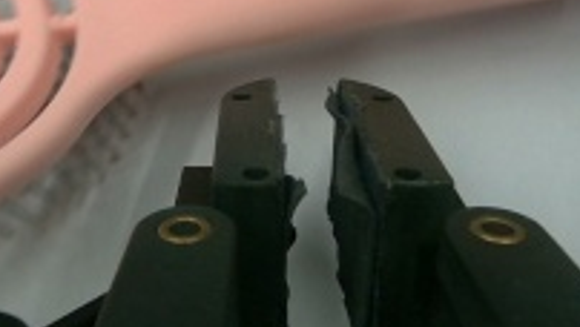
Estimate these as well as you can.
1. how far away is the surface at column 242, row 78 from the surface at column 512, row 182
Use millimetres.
57 millimetres
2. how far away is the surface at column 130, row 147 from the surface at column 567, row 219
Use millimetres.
84 millimetres
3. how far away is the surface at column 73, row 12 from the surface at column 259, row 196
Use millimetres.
55 millimetres
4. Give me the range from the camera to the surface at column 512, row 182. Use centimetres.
11.7 centimetres
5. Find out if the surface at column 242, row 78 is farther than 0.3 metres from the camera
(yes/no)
no
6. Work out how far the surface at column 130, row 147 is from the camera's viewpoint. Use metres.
0.125 metres
